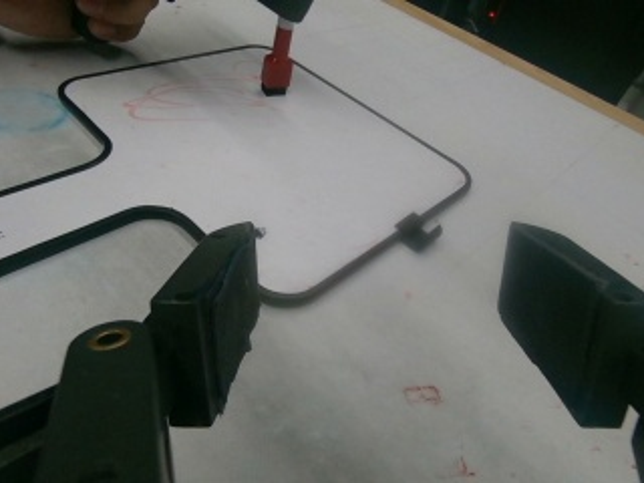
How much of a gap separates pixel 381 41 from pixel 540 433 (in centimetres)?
35.8

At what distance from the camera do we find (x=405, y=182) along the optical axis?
0.25 metres

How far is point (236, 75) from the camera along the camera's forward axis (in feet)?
0.99

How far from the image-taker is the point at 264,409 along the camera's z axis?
5.84 inches

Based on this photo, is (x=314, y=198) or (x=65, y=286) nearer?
(x=65, y=286)

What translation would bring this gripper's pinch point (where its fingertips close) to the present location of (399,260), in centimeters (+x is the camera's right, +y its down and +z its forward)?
(2.2, 0.3, 9.6)

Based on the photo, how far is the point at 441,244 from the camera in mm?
221

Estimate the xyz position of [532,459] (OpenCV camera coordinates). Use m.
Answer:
(0.074, 0.077, 0.149)

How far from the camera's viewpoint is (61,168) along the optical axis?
0.22m

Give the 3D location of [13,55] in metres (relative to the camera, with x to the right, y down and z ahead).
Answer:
(-0.191, -0.115, 0.279)

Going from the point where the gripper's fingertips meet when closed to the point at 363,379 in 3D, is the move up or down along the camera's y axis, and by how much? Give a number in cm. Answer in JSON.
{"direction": "down", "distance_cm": 4.5}

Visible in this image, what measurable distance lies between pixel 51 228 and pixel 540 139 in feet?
1.04

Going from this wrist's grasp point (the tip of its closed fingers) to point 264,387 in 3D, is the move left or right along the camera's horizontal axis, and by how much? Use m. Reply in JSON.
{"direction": "left", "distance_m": 0.035}

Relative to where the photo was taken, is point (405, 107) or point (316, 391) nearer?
point (316, 391)

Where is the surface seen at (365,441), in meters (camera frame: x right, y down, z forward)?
(0.015, 0.067, 0.146)

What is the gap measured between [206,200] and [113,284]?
0.189 ft

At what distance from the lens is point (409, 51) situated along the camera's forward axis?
40.1 centimetres

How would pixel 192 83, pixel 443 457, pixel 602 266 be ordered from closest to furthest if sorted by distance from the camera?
pixel 602 266
pixel 443 457
pixel 192 83

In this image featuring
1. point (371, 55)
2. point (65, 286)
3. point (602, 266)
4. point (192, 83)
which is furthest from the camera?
point (371, 55)

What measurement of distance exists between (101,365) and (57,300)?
0.12 metres

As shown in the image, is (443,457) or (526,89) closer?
(443,457)

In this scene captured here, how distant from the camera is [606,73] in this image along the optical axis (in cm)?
144.3

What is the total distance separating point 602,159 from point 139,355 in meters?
0.35

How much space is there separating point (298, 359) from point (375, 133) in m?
0.17

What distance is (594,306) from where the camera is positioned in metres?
0.07

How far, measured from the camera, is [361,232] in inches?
8.33

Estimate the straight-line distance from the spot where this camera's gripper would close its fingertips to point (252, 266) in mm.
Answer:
33
